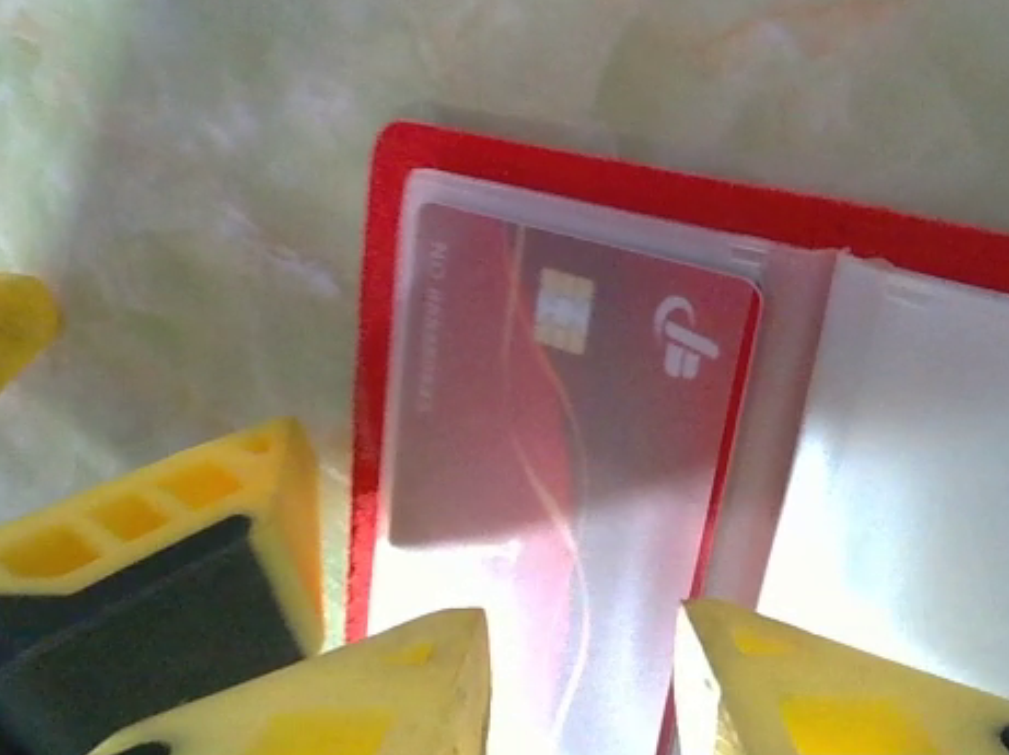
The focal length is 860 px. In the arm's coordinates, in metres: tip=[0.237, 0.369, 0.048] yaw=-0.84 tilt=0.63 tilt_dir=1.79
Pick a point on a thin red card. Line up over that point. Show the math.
Thin red card: at (561, 421)
Where the gripper would land: (688, 555)
Error right in the picture ≈ -0.019 m
Error up in the picture ≈ 0.017 m
Picture right, in the arm's axes = (cos(yaw), sin(yaw)) = (cos(-0.84), sin(-0.84)) = (0.667, -0.745)
Picture up, in the arm's axes = (-sin(yaw), cos(yaw)) = (0.745, 0.667)
Move = error right × picture right + error up × picture up = -0.019 × (0.667, -0.745) + 0.017 × (0.745, 0.667) = (0.000, 0.025) m
Goal = tip + move = (0.237, 0.369) + (0.000, 0.025) = (0.237, 0.394) m
Distance to move = √(0.000² + 0.025²) = 0.025 m
Lined up before moving (within 0.02 m)? 0.025 ≥ 0.02, so no
